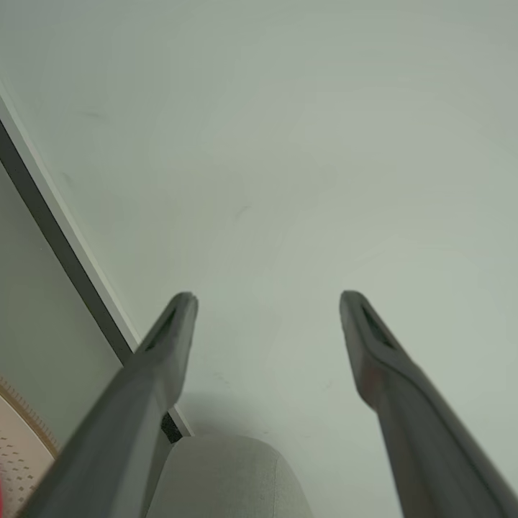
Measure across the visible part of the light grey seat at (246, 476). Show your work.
Physical span ≈ 25.8 cm
Edge pixels: (160, 476), (295, 476)
Span in pixels = 295 − 160 = 135 px
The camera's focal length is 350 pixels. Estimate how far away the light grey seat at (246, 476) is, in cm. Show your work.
Depth = focal length × physical span ÷ span in pixels = 350 × 25.8 ÷ 135 = 66.9 cm
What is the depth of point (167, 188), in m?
0.59
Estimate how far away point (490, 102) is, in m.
0.48
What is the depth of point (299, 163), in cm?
54.8
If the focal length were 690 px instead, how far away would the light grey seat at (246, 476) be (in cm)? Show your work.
Depth = focal length × physical span ÷ span in pixels = 690 × 25.8 ÷ 135 = 131.9 cm
